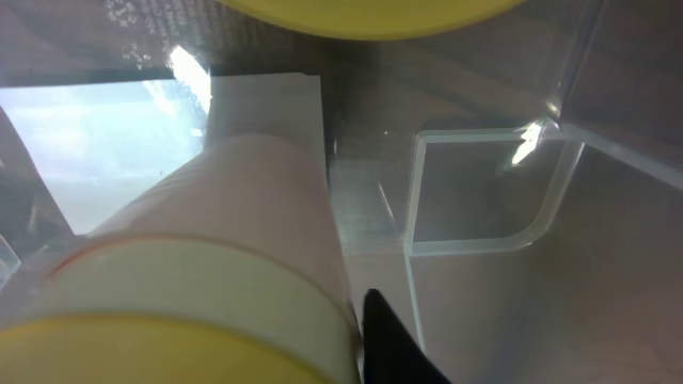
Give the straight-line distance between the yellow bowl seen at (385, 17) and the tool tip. Estimated at 74 mm.
